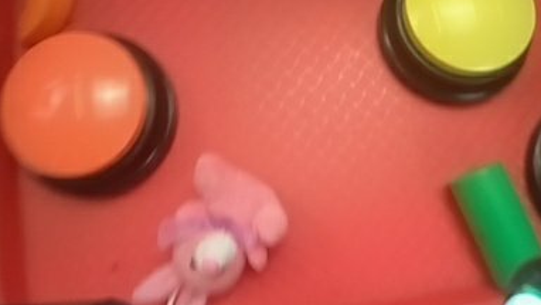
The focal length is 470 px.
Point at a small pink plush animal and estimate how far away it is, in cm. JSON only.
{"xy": [217, 231], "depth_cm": 22.2}
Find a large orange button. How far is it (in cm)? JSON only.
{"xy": [75, 97], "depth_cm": 21.8}
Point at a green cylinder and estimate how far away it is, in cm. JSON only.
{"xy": [485, 193], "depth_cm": 24.4}
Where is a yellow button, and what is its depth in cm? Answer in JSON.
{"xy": [469, 2], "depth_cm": 24.5}
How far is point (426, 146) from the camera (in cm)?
26.8
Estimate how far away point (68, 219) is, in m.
0.242
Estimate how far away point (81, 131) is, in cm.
21.8
